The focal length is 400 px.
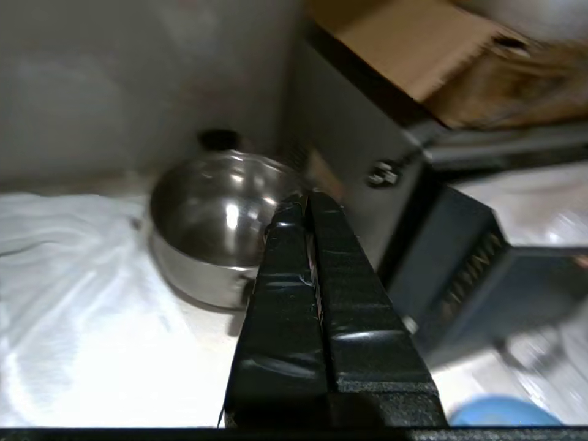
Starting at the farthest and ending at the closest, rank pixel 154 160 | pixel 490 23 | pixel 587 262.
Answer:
pixel 154 160
pixel 587 262
pixel 490 23

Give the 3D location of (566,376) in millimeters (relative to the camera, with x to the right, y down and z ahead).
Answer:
(382, 219, 562)

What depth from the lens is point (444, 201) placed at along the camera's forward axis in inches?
16.77

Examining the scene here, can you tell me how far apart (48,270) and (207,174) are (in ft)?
0.883

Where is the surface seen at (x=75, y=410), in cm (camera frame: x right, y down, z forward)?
(-24.2, 21.1, 42.1)

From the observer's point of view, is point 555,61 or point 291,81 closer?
point 555,61

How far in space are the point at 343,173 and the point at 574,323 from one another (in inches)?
17.18

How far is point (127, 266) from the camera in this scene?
0.566 m

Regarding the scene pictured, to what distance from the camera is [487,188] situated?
0.417 meters

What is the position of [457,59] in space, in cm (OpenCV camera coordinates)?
(15.2, -14.9, 37.0)

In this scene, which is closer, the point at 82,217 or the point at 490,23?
the point at 490,23

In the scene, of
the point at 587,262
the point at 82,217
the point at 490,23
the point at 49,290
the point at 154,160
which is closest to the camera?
the point at 490,23

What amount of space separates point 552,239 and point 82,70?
24.72 inches

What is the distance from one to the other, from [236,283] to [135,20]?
0.393 metres

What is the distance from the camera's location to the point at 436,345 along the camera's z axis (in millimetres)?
486

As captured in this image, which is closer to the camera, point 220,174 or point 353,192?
point 353,192

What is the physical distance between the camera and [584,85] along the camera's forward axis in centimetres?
43.7

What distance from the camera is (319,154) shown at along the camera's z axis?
62.6 centimetres

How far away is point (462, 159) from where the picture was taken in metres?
0.413

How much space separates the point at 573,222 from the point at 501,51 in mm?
192

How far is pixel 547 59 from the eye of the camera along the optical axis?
386 mm

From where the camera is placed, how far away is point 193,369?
487 millimetres

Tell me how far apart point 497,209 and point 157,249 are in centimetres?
41.2
